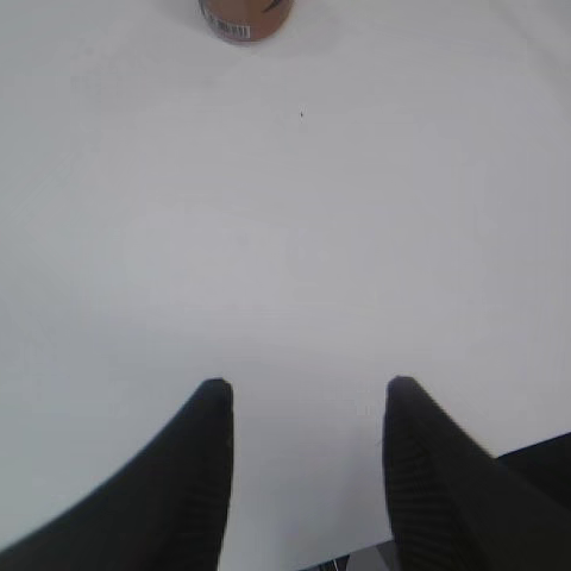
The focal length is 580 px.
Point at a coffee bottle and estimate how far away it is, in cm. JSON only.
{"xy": [239, 20], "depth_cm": 32.6}
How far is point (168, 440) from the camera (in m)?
0.092
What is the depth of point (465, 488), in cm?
7.9
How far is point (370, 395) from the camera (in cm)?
33.4
